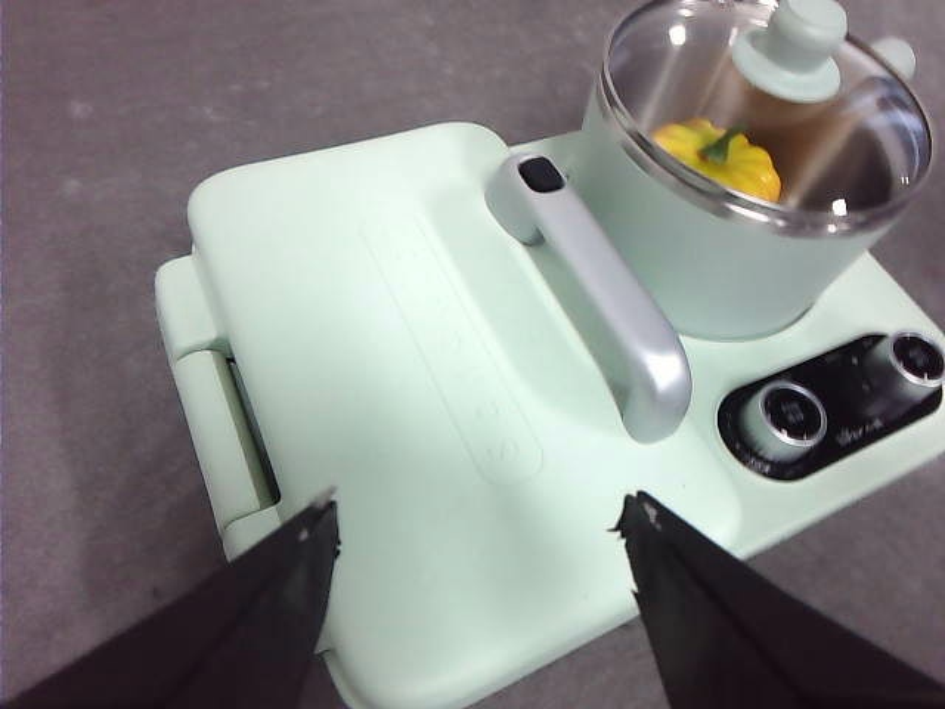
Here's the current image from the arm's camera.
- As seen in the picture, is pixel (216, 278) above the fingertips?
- Yes
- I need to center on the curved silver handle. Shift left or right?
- Right
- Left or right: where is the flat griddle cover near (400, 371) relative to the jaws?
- Left
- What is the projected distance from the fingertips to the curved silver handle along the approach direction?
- 147 mm
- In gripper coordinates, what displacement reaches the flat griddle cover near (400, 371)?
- 35 mm left, 32 mm down, 151 mm forward
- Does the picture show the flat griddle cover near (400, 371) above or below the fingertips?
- Above
